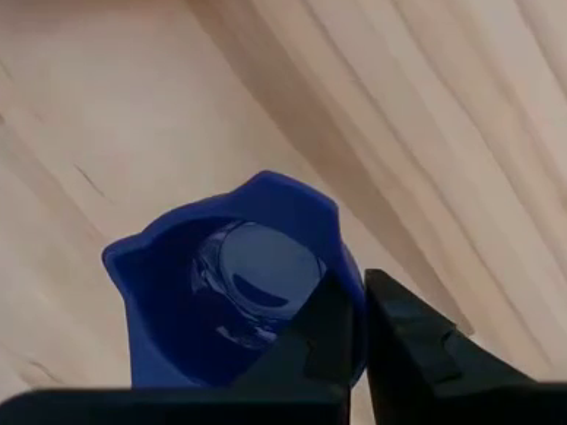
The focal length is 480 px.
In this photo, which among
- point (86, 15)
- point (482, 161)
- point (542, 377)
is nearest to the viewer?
point (86, 15)

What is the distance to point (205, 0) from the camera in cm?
24.2

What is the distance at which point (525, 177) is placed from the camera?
0.265 metres

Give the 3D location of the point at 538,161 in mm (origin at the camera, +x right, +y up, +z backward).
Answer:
(147, 29, -263)

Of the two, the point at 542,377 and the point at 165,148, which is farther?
the point at 542,377

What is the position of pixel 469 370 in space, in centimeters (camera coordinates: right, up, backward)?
(2.4, -2.1, -6.1)

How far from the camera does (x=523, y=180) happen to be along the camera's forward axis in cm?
26.5

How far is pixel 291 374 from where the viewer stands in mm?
61

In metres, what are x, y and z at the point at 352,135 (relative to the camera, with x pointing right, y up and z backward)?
(0.038, 0.042, -0.258)

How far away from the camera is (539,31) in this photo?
248mm

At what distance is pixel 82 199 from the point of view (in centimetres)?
26.2

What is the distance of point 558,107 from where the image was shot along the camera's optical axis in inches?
10.11

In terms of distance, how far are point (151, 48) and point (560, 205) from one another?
0.246 m

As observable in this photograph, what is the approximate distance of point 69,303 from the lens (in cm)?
27.4

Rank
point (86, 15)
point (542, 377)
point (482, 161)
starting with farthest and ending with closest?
point (542, 377) > point (482, 161) > point (86, 15)

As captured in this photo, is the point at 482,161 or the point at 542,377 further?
the point at 542,377

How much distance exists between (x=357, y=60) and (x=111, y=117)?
0.436 ft

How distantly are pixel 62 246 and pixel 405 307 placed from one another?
9.16 inches

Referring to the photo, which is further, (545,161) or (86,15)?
(545,161)

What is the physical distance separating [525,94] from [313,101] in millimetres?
119

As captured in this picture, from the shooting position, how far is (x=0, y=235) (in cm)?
26.5

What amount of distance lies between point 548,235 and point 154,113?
23.6 cm

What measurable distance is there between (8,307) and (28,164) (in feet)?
0.270
